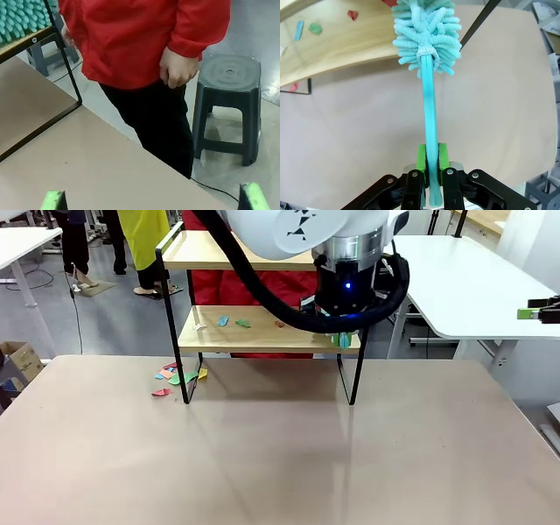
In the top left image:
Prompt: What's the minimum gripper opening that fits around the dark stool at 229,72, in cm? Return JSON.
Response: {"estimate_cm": 28.4}

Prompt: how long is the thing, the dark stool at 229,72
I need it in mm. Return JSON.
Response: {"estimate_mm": 442}

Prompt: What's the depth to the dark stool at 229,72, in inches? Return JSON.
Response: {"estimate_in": 51.9}

